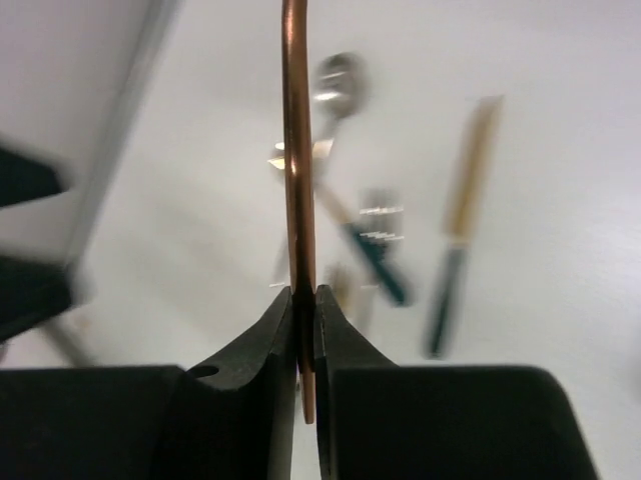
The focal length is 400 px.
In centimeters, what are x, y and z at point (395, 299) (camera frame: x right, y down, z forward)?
(5.6, 4.4, 30.7)

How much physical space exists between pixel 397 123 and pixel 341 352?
0.272m

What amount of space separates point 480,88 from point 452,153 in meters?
0.051

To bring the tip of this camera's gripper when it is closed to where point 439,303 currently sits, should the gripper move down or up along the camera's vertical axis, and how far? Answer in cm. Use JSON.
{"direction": "down", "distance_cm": 2.5}

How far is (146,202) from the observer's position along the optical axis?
18.22 inches

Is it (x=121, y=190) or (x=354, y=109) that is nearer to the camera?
(x=354, y=109)

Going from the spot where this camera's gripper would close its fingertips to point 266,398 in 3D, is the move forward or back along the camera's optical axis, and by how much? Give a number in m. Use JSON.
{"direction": "back", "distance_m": 0.090}

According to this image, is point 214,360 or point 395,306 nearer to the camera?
point 214,360

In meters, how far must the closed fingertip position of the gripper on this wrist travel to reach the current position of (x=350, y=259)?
0.182

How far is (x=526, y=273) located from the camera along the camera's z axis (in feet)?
0.870

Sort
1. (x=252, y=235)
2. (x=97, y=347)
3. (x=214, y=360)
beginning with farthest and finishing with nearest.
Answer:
(x=97, y=347)
(x=252, y=235)
(x=214, y=360)

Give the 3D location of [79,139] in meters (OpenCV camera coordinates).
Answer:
(-0.369, -0.158, 0.596)

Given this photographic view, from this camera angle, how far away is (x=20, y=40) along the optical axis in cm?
49.0

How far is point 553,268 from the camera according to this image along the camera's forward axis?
10.15 inches

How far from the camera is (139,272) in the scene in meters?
0.457

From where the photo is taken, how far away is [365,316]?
31.8cm

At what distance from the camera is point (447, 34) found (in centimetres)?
30.8

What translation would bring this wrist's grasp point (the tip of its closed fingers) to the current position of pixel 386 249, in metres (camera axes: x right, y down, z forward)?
(0.056, -0.014, 0.165)

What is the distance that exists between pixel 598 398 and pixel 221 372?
0.262m

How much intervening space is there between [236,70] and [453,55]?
0.223m

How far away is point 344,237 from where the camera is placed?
0.334 meters

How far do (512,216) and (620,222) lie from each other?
0.062 meters

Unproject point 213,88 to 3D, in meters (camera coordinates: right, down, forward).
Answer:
(-0.118, -0.168, 0.427)

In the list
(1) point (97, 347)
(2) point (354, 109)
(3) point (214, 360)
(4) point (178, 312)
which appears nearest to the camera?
(3) point (214, 360)

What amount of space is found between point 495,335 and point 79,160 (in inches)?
24.62

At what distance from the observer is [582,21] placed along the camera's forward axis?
0.264 meters

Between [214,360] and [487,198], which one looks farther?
[487,198]
